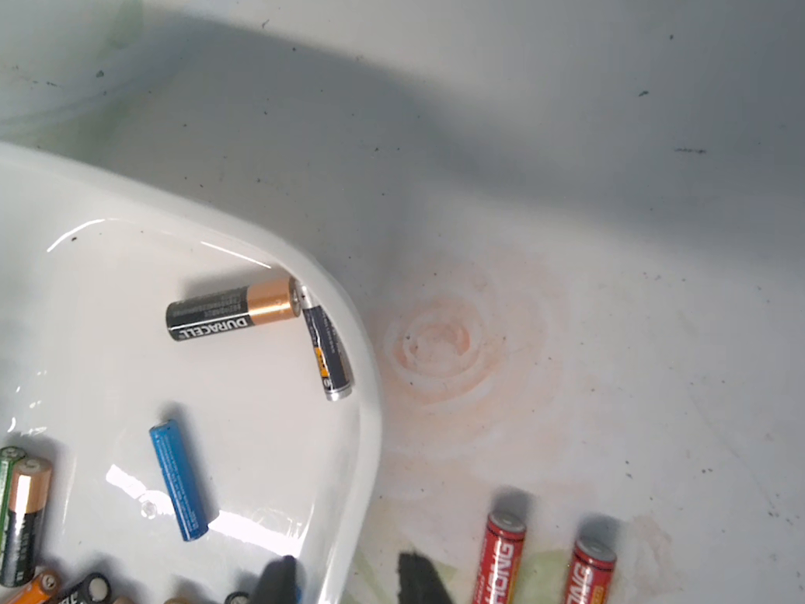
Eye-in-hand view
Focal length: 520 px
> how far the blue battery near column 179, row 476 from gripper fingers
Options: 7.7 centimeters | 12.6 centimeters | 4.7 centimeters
12.6 centimeters
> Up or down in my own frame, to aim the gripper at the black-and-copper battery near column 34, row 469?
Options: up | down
down
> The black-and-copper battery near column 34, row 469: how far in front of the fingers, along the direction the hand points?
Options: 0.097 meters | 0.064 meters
0.097 meters
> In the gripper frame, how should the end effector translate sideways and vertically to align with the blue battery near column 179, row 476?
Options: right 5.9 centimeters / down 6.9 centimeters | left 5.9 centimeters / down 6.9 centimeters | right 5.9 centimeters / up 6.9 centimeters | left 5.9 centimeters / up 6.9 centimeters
left 5.9 centimeters / down 6.9 centimeters
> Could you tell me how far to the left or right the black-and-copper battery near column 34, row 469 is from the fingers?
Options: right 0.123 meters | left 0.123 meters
left 0.123 meters
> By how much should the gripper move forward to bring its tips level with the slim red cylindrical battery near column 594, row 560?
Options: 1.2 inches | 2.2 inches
2.2 inches
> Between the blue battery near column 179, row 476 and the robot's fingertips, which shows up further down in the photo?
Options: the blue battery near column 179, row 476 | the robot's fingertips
the robot's fingertips
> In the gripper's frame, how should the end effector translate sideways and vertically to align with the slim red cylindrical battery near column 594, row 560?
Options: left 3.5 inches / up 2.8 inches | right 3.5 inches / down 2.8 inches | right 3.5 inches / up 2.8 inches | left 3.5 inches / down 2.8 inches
right 3.5 inches / down 2.8 inches
